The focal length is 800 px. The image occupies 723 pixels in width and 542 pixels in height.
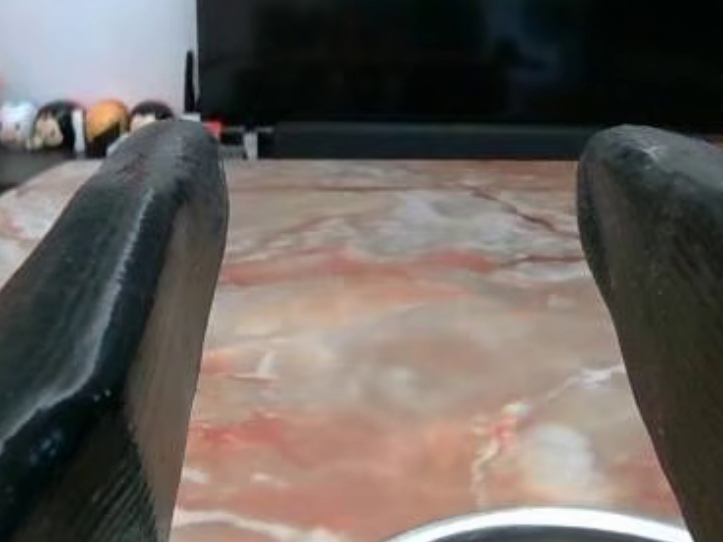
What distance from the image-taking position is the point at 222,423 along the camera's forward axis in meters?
0.397

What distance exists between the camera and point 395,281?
0.576 metres

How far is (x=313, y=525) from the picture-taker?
326mm

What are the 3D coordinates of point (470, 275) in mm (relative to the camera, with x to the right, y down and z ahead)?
(78, 2, 590)

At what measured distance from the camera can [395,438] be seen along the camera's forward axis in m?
0.388

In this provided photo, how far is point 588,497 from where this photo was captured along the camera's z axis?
348 mm

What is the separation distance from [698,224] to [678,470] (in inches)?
0.98

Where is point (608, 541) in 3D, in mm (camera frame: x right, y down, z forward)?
(72, 80, 254)

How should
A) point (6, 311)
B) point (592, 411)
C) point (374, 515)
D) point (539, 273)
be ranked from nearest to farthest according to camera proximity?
point (6, 311) → point (374, 515) → point (592, 411) → point (539, 273)

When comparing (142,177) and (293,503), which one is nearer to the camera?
(142,177)

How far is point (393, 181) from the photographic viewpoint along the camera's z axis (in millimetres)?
865

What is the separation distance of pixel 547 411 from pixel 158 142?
14.08 inches

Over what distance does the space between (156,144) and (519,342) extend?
42.3 centimetres

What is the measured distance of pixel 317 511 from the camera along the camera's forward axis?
0.334 m

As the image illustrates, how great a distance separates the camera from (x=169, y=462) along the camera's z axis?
7.1cm

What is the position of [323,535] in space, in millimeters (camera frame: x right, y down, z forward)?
(-16, 102, 321)

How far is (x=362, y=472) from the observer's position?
1.188ft

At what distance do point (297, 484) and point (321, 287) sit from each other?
22.5 centimetres

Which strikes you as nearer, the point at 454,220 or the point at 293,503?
the point at 293,503

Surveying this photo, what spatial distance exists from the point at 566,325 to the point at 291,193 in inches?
14.87

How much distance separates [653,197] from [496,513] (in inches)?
8.06

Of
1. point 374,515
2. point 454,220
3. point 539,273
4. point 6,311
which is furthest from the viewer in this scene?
point 454,220

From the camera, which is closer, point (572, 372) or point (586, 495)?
point (586, 495)
